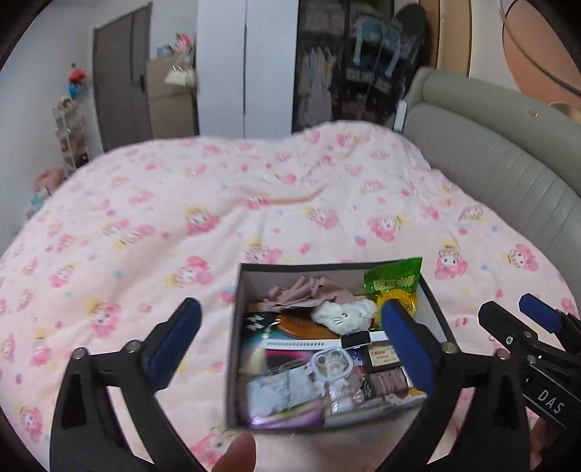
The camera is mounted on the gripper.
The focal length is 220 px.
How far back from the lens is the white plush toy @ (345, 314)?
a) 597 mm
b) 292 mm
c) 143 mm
b
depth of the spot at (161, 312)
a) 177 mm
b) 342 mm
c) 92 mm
b
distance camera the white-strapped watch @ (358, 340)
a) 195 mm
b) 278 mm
b
